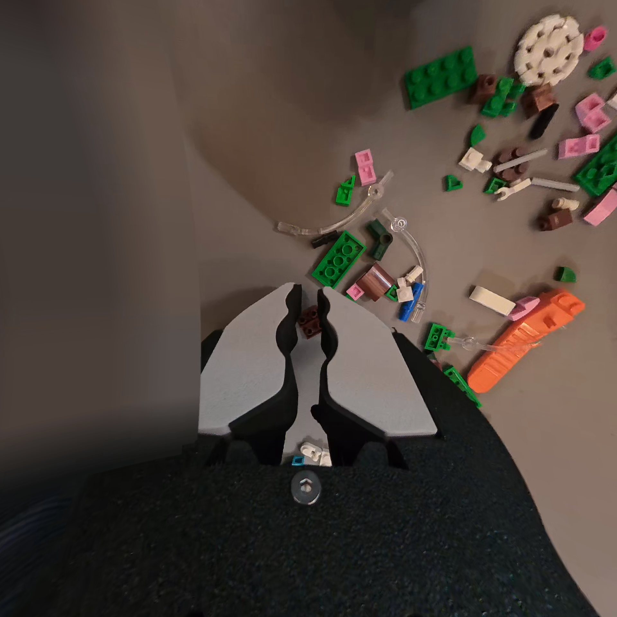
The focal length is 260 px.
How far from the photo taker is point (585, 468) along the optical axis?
6.60 inches

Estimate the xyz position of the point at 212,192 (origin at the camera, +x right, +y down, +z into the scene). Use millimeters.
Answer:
(-57, -68, 153)

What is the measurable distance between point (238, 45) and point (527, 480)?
315 millimetres

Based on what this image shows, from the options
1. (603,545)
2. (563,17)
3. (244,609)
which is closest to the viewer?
(244,609)

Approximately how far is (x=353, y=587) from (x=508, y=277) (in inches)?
6.50

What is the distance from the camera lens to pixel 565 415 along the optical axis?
0.530 feet

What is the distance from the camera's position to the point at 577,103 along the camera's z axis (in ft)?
0.41

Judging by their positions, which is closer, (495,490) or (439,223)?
(495,490)

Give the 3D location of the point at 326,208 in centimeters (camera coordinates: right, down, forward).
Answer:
(1.0, -5.8, 14.9)

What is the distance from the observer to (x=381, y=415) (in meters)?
0.07

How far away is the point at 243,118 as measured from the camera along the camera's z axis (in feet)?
0.47

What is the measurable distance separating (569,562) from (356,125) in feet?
1.06

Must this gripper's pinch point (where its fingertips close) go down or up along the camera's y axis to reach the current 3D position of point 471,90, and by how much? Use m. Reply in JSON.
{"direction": "up", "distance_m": 0.098}

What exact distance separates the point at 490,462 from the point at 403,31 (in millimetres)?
186

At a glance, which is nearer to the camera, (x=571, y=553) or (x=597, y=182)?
(x=597, y=182)

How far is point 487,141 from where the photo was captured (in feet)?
0.44

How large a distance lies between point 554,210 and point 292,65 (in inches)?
6.26

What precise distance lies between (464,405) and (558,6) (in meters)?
0.19

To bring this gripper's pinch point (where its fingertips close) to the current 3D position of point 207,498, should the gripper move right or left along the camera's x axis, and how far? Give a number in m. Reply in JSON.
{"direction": "left", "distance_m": 0.019}

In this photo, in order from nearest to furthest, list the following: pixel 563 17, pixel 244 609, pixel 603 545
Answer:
pixel 244 609 → pixel 563 17 → pixel 603 545

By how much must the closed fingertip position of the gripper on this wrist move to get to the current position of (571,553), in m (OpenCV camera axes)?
(0.184, 0.182, 0.038)

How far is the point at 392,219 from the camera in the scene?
5.66 inches

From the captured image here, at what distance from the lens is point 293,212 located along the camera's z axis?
152 millimetres

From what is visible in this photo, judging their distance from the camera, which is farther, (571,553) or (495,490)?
(571,553)

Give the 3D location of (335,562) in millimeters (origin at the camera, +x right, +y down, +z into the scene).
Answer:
(4, 40, 41)

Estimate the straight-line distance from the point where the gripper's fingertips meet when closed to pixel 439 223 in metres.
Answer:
0.08

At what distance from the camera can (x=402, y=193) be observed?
0.14 meters
